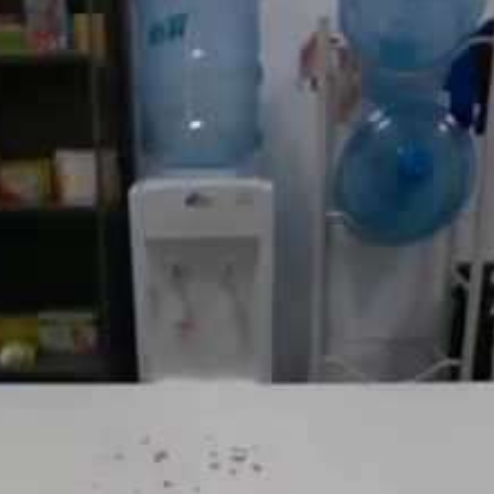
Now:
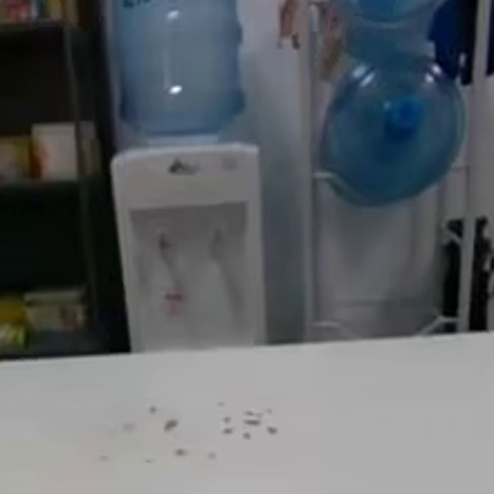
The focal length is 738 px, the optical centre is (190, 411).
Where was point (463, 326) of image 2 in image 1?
[467, 370]
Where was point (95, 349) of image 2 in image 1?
[102, 374]
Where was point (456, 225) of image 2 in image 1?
[465, 269]
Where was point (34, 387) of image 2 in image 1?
[35, 412]
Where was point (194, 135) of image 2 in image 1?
[211, 169]
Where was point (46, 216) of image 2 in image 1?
[63, 239]
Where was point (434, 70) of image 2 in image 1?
[448, 119]
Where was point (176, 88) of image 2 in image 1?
[196, 123]
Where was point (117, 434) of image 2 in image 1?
[109, 463]
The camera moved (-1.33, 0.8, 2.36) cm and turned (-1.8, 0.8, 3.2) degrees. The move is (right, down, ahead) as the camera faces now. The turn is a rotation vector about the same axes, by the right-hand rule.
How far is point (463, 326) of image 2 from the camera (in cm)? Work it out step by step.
Match in image 1: (467, 370)
Lens distortion: small
Corrected for the turn = (467, 370) rotated by (1.8, -0.8, -3.2) degrees = (453, 332)
Parallax in x = 453 - 463 = -10 px
Pixels from centre = 453 - 190 = 263 px
Depth = (focal length * move right - pixels from centre * move ahead) / parallax = (738 * (-1.33) - 263 * 2.36) / (-10) = (-981.54 - 620.68) / (-10) = -1602.22 / (-10) = 160.2 cm
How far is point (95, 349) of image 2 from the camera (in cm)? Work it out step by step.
Match in image 1: (102, 374)
Lens distortion: small
Corrected for the turn = (102, 374) rotated by (1.8, -0.8, -3.2) degrees = (89, 356)
Parallax in y = 356 - 349 = 7 px, too small to triangulate
Estimated depth: about 172.5 cm
